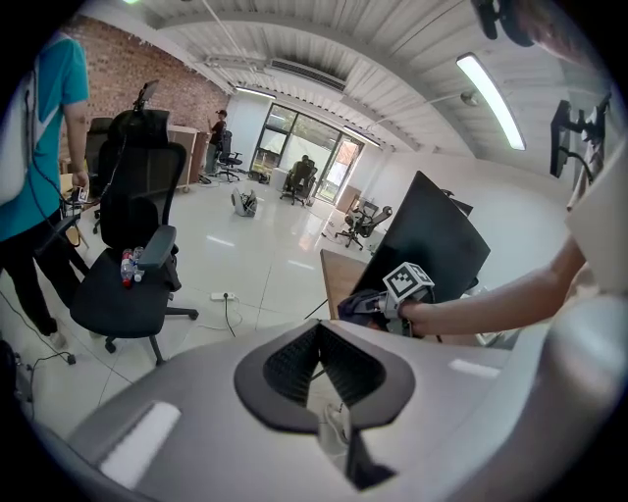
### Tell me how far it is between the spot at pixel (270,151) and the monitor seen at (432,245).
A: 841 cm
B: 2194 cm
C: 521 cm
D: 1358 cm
C

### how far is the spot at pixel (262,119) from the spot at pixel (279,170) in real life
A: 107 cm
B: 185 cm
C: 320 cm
B

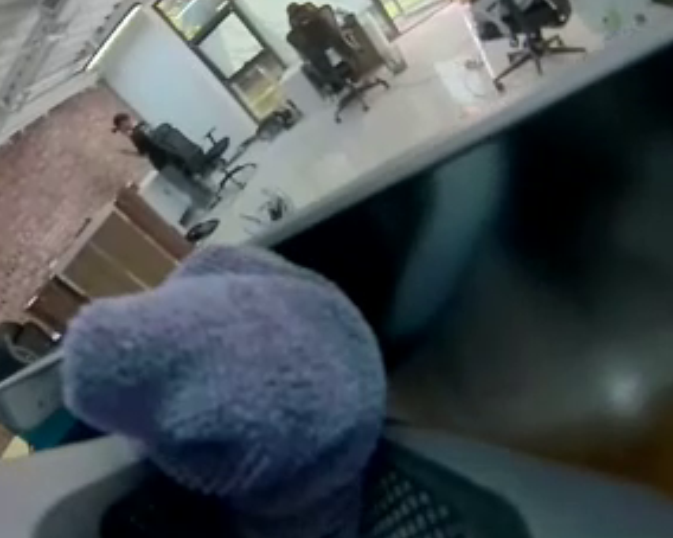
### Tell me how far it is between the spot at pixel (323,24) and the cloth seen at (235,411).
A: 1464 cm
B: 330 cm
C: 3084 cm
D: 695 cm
B

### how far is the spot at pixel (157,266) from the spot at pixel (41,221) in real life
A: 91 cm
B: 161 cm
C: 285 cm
B

